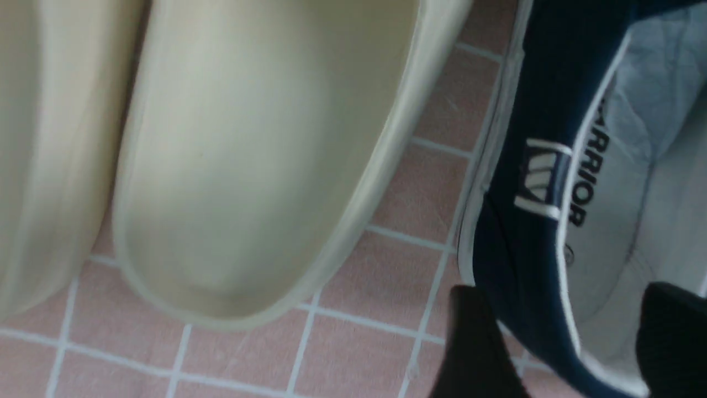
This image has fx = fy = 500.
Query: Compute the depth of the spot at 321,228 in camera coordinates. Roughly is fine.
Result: I'd say 7 in.
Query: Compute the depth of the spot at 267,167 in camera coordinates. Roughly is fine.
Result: I'd say 8 in.
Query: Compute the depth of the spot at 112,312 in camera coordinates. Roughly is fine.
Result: I'd say 9 in.
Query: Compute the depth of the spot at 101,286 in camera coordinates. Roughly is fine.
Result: I'd say 8 in.
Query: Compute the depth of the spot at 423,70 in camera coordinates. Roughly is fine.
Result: I'd say 6 in.
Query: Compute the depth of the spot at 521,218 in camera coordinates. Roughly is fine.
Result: I'd say 6 in.
